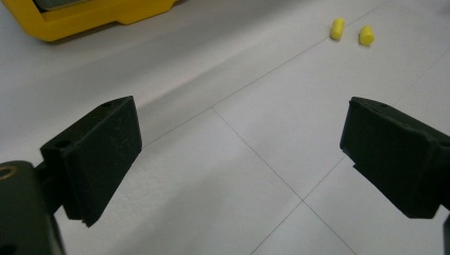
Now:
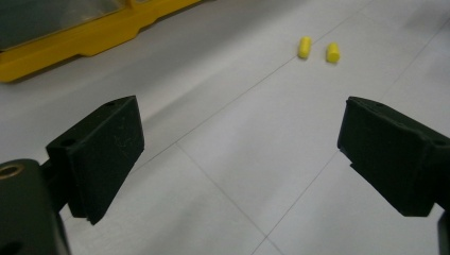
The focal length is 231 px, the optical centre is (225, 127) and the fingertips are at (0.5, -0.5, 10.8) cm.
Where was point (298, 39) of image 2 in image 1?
[331, 21]
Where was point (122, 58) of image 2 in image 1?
[157, 29]
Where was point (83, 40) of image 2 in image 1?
[120, 7]
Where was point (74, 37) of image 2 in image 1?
[114, 3]
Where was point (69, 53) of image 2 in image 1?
[107, 19]
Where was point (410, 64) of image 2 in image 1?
[445, 51]
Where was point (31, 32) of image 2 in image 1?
out of view
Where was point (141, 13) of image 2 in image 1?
out of view
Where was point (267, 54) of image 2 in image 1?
[300, 34]
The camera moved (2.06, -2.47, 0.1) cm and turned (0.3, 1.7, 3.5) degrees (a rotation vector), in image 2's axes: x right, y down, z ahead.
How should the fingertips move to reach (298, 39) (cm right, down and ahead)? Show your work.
Match in image 1: (331, 21)
Lens distortion: small
Without the rotation = (331, 21) rotated by (-0.3, -1.7, -3.5) degrees = (316, 18)
Disparity in y = 18 - 39 = -21 px
Pixels from centre = 18 - 127 = -109 px
Depth = (focal length * move down - pixels from centre * move ahead) / disparity = (231 * (-2.47) - (-109) * 0.1) / (-21) = (-570.57 - (-10.9)) / (-21) = -559.67 / (-21) = 26.7 cm
Right of the camera = (x - centre x) * depth / focal length = (298 - 225) * 26.7 / 231 = 8.4 cm
Down from the camera = (y - centre y) * depth / focal length = (39 - 127) * 26.7 / 231 = -10.2 cm
From the fingertips = (right, down, depth) - fingertips = (8.4, -10.2, 26.7) - (0.5, -0.5, 10.8) = (7.9, -9.7, 15.9) cm
Would the fingertips close on that exact spot? no
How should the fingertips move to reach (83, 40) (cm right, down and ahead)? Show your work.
Match in image 1: (120, 7)
Lens distortion: small
Without the rotation = (120, 7) rotated by (-0.3, -1.7, -3.5) degrees = (105, 14)
Disparity in y = 14 - 40 = -26 px
Pixels from centre = 14 - 127 = -113 px
Depth = (focal length * move down - pixels from centre * move ahead) / disparity = (231 * (-2.47) - (-113) * 0.1) / (-26) = (-570.57 - (-11.3)) / (-26) = -559.27 / (-26) = 21.5 cm
Right of the camera = (x - centre x) * depth / focal length = (83 - 225) * 21.5 / 231 = -13.2 cm
Down from the camera = (y - centre y) * depth / focal length = (40 - 127) * 21.5 / 231 = -8.1 cm
From the fingertips = (right, down, depth) - fingertips = (-13.2, -8.1, 21.5) - (0.5, -0.5, 10.8) = (-13.7, -7.6, 10.7) cm
Would the fingertips close on that exact spot? no
